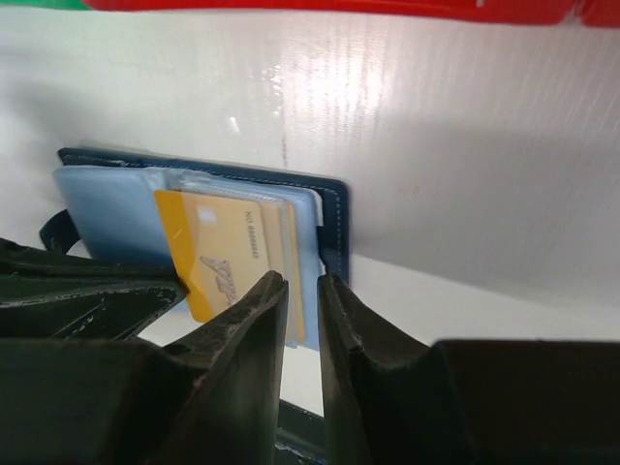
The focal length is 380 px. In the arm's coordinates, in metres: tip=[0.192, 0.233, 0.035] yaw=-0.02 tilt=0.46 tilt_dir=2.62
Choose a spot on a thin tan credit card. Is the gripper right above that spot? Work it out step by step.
Thin tan credit card: at (227, 256)
Where the gripper would land: (317, 252)
Gap right in the picture ≈ -0.045 m
Gap up in the picture ≈ -0.016 m
Picture right, in the arm's axes = (cos(yaw), sin(yaw)) = (cos(-0.02), sin(-0.02)) = (1.000, -0.020)
Picture up, in the arm's axes = (-sin(yaw), cos(yaw)) = (0.020, 1.000)
Move = gap right × picture right + gap up × picture up = -0.045 × (1.000, -0.020) + (-0.016) × (0.020, 1.000) = (-0.045, -0.015) m
Target = tip + move = (0.192, 0.233) + (-0.045, -0.015) = (0.147, 0.218) m
Length of the move = √((-0.045)² + (-0.015)²) = 0.047 m
Lined up (within 0.02 m)? 0.047 ≥ 0.02, so no
